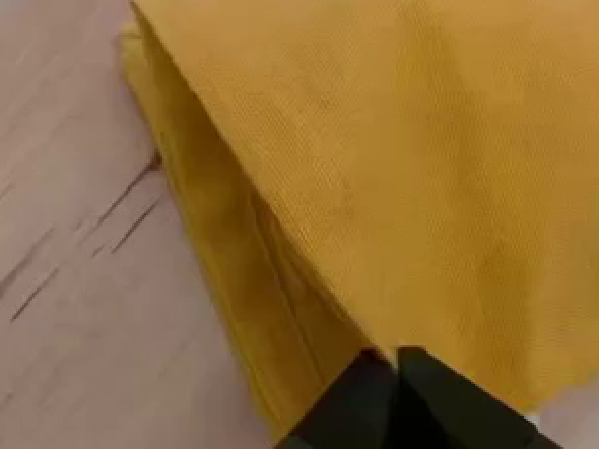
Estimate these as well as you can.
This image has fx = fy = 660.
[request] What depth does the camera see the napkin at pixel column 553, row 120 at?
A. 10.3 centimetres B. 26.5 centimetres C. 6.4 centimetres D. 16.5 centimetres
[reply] D.
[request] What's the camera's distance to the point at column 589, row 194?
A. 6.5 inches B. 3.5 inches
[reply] A.
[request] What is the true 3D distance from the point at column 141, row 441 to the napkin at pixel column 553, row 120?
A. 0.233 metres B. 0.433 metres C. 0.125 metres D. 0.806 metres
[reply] C.
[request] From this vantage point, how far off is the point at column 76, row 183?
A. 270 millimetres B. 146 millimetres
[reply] B.
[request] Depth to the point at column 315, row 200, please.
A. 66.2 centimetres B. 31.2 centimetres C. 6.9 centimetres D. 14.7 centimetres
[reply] D.
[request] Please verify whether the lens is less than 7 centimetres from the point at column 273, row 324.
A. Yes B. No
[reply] B.
